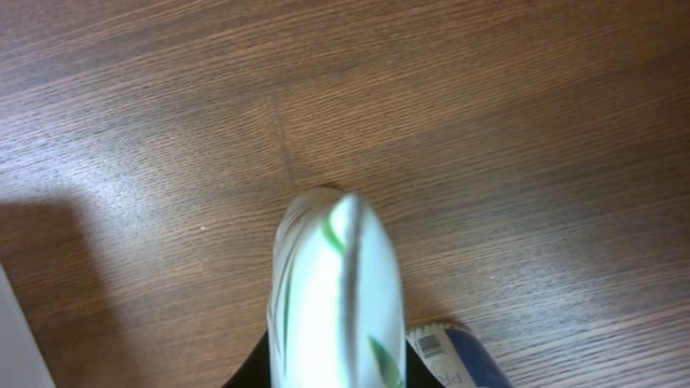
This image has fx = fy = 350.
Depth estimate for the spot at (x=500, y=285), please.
24.3 cm.
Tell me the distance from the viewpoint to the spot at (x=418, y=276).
24.1 cm.
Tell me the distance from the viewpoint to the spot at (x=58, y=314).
24.2 cm.
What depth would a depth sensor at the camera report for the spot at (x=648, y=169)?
23.1 cm.
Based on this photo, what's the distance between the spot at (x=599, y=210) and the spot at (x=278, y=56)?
23.6 cm.
